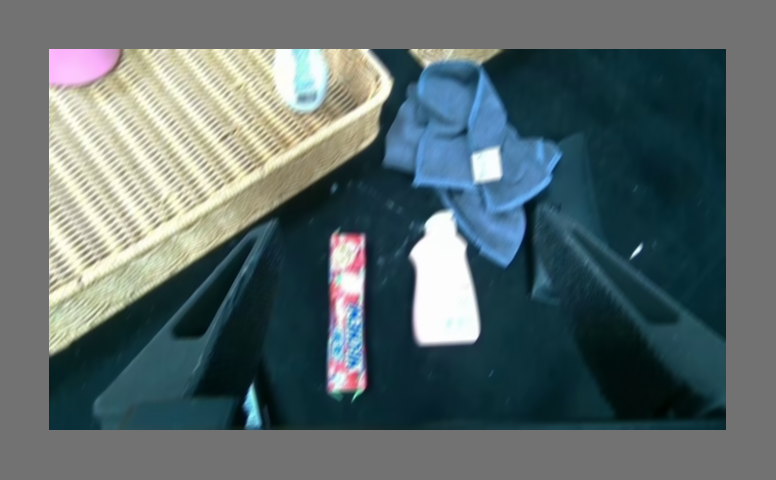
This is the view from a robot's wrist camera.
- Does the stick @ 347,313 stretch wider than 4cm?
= No.
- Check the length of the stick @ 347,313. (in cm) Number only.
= 12.5
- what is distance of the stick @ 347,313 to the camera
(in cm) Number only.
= 27.5
